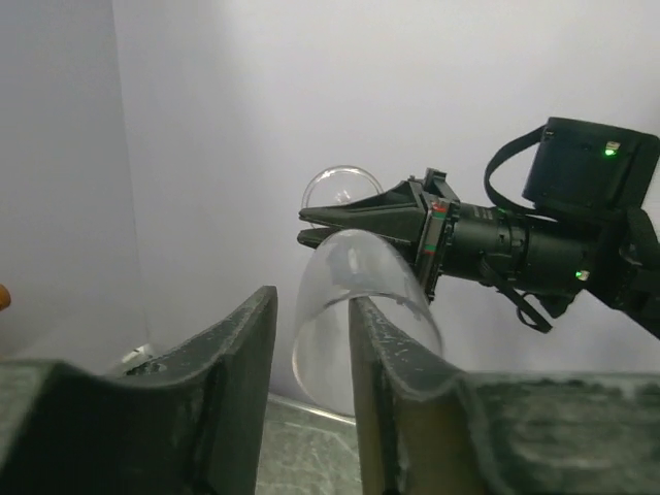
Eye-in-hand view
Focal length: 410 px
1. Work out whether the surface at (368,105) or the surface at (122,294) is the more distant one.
the surface at (122,294)
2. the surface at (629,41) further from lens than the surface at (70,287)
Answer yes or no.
no
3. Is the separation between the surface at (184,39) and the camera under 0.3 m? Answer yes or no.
no
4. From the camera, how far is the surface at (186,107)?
0.725 m
